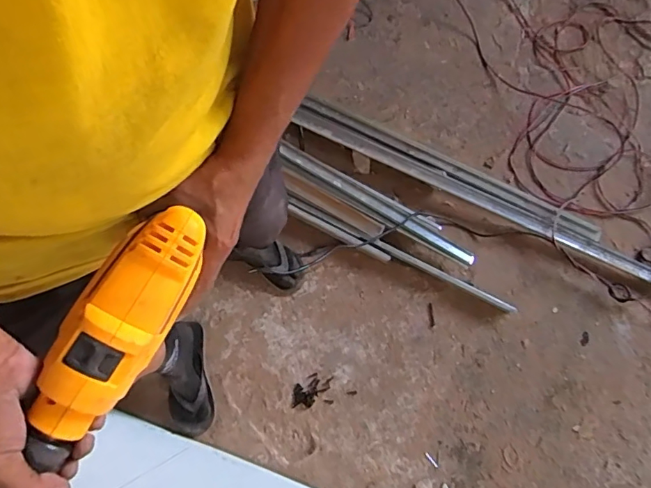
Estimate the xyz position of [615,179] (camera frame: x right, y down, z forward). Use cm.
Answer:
(82.1, -18.4, 134.0)

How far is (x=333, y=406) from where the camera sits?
1.119 m

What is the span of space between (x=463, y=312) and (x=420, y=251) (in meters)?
0.182

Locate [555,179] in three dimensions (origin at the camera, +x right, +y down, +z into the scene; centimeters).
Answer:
(64.7, -18.1, 133.6)

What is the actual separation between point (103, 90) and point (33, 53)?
0.141 ft

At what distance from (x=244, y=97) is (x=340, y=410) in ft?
2.870

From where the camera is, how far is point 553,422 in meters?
1.114

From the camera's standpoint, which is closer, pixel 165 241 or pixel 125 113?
pixel 125 113

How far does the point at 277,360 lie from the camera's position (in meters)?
1.151

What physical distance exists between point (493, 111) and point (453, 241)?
459 mm

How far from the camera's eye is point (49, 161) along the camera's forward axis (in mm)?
255

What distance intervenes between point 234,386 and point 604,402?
2.827 feet

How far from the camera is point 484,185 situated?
1.294m

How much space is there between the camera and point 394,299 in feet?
3.946

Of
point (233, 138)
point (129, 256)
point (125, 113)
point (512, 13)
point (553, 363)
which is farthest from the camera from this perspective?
point (512, 13)

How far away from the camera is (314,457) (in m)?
1.080

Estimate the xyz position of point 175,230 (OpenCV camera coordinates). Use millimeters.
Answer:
(-117, -11, 384)

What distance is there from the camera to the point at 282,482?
1048 mm

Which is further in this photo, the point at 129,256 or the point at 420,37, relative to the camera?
the point at 420,37

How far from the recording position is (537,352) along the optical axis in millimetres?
1173

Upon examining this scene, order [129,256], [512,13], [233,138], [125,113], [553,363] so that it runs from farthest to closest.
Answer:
[512,13]
[553,363]
[233,138]
[129,256]
[125,113]

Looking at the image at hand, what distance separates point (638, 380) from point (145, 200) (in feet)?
4.029

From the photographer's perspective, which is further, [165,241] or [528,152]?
[528,152]
